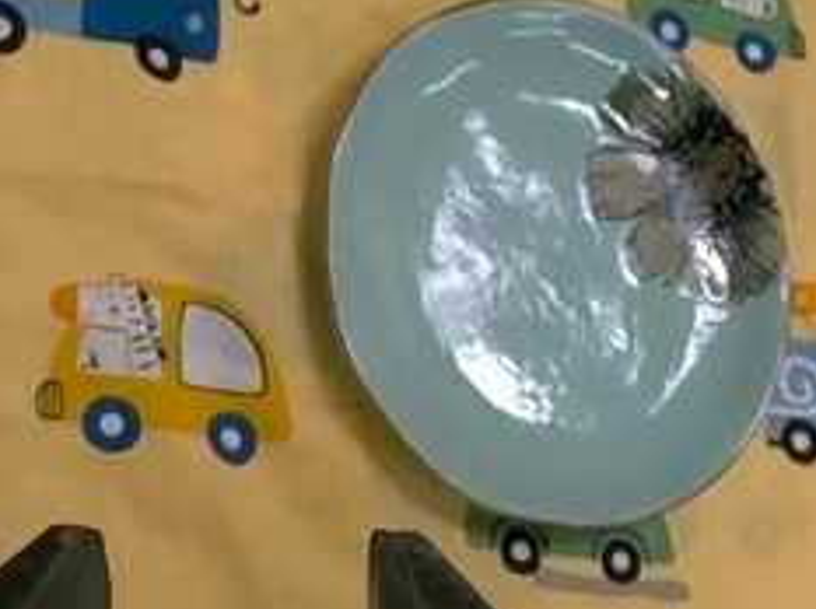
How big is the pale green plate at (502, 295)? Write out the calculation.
Actual size ≈ 19.8 cm
Edge pixels: (558, 1), (558, 526)
Size in pixels = 526 - 1 = 525 px
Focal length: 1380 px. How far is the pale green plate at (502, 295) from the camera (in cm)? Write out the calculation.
Depth = focal length × actual size / size in pixels = 1380 × 19.8 / 525 = 52.0 cm
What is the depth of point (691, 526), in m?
0.529
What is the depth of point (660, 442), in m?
0.513
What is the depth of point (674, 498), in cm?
50.5
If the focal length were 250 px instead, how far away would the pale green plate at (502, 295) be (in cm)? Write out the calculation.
Depth = focal length × actual size / size in pixels = 250 × 19.8 / 525 = 9.4 cm
